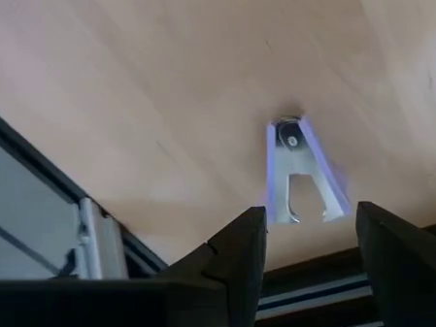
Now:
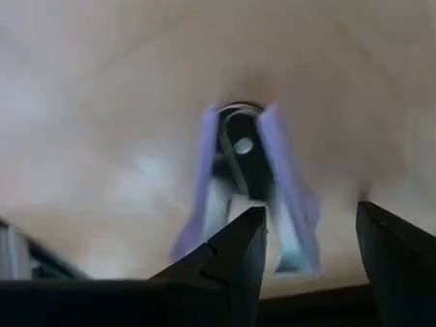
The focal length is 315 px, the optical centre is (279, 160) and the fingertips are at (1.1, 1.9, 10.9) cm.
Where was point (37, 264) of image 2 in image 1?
[126, 249]
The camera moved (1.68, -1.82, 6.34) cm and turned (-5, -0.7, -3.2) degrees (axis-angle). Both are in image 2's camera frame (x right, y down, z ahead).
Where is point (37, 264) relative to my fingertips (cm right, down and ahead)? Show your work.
In image 1: (126, 249)
Lens distortion: small
Without the rotation = (126, 249) rotated by (5, 0.7, 3.2) degrees = (130, 211)
Disparity in x = 130 − 37 = 93 px
Pixels from centre = 130 − 279 = -149 px
Depth = (focal length × move right − pixels from centre × move ahead) ÷ disparity = (315 × 1.68 − (-149) × 6.34) ÷ 93 = (529.2 − (-944.66)) ÷ 93 = 1473.86 ÷ 93 = 15.8 cm
Right of the camera ≈ -12.3 cm
Down from the camera ≈ 5.3 cm
From the fingertips = (right, down, depth) − fingertips = (-12.3, 5.3, 15.8) − (1.1, 1.9, 10.9) = (-13.4, 3.4, 4.9) cm
Between the fingers? no
